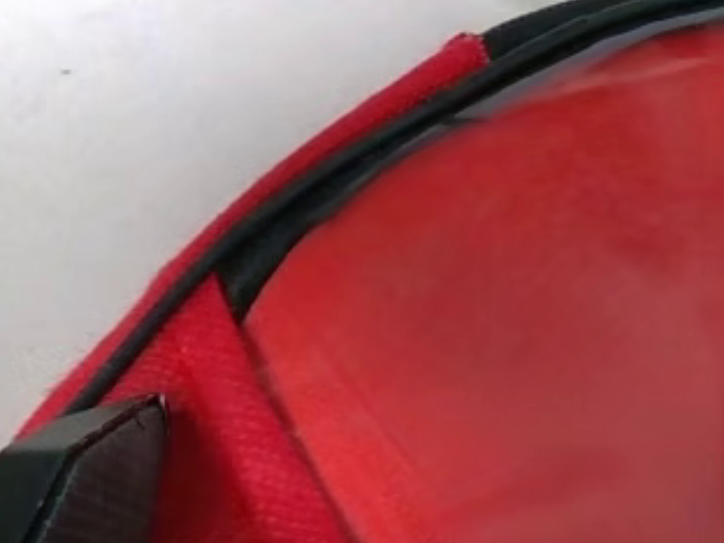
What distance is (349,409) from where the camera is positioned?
10.0 centimetres

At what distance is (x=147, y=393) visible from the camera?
102mm

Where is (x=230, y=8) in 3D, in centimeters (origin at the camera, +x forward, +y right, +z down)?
(15.5, -2.2, -4.3)

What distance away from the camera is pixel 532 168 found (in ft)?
0.38

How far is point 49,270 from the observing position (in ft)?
0.41

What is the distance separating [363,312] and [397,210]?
13mm

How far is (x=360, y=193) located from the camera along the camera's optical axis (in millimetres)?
111

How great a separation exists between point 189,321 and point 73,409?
0.054 feet

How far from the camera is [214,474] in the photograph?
97mm

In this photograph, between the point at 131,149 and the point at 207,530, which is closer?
the point at 207,530

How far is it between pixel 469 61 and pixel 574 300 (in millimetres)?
36

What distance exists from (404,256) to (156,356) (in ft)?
0.10

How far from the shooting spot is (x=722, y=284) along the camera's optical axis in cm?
11.1

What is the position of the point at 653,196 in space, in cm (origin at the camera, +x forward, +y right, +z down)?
(11.6, 3.7, -0.9)

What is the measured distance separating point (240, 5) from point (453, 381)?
8.3cm

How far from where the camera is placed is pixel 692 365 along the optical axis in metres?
0.10

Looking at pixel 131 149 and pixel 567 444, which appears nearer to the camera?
pixel 567 444

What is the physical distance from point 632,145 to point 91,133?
78 mm

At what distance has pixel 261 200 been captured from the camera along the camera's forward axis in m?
0.11

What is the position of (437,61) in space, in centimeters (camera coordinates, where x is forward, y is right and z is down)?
(12.3, 1.0, -2.7)
